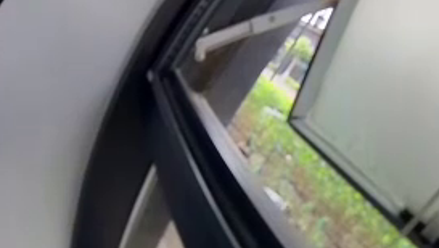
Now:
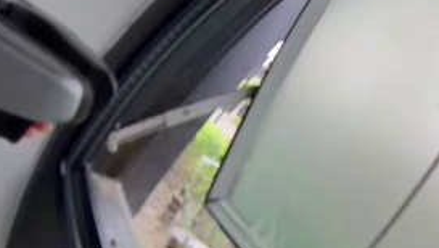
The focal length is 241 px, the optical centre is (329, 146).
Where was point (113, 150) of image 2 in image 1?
[200, 58]
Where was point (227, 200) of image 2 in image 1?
[310, 118]
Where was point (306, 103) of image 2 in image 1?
[391, 7]
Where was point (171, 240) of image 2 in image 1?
hidden
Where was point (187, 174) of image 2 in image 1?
[251, 125]
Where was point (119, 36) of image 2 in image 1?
out of view
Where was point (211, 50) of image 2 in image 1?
out of view
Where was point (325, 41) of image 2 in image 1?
out of view
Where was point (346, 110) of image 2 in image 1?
[436, 7]
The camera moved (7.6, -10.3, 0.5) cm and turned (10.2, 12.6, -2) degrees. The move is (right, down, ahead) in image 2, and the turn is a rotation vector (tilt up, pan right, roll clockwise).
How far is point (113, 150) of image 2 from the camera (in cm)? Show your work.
Same point in image 1: (200, 58)
Lens distortion: too large to triangulate
Depth ≈ 33.8 cm
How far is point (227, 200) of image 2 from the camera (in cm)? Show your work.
Same point in image 1: (310, 118)
Lens distortion: too large to triangulate
Depth ≈ 56.7 cm
